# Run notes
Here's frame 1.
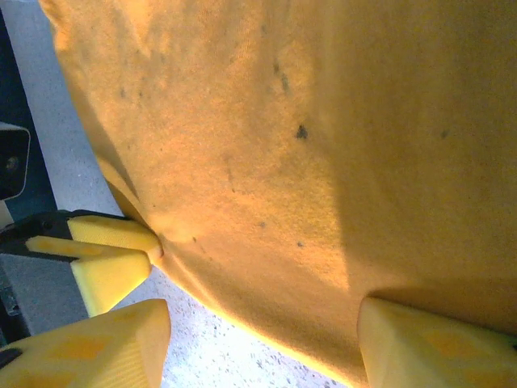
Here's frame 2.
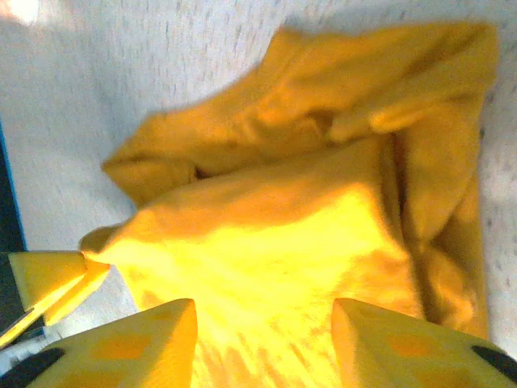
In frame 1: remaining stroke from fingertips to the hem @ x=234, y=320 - 1.3 in
